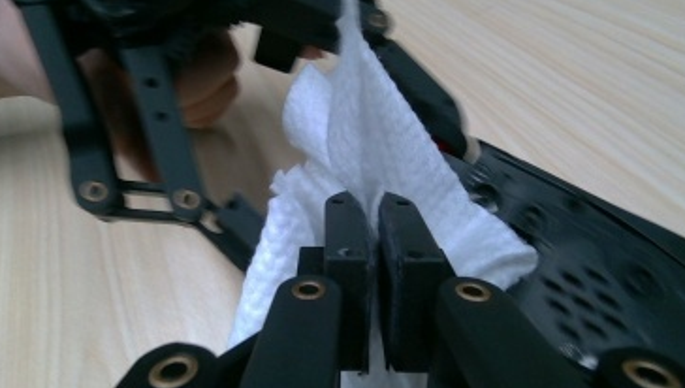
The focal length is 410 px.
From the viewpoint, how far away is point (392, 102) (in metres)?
0.100

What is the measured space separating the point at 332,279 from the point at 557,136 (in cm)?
15.4

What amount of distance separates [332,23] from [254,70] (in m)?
0.126

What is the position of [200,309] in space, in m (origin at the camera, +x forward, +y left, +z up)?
(0.155, 0.055, -0.045)

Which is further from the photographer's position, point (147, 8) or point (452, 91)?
point (452, 91)

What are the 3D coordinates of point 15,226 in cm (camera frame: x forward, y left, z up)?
(19.4, 16.2, -1.6)

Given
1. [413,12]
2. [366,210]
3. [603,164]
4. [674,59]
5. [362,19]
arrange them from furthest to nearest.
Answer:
[413,12]
[674,59]
[603,164]
[362,19]
[366,210]

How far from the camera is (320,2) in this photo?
131 mm

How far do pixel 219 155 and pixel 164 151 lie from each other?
0.102 m

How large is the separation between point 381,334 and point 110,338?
12.3 cm

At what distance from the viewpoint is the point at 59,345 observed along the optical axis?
0.502 feet

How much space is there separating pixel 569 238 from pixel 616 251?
15 mm

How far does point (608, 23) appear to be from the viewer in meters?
0.229

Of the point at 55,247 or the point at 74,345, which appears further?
the point at 55,247

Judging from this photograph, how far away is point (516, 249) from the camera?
0.315 feet

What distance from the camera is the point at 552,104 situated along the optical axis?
19.7 centimetres

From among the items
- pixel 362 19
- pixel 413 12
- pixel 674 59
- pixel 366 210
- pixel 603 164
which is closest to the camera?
pixel 366 210

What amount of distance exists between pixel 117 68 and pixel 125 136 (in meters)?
0.020

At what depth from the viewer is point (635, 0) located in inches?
9.36

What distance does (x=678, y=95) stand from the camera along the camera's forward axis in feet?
0.623

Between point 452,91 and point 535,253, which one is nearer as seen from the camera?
point 535,253

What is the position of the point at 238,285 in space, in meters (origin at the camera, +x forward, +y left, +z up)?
(0.160, 0.041, -0.036)

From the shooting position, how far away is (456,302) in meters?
0.064
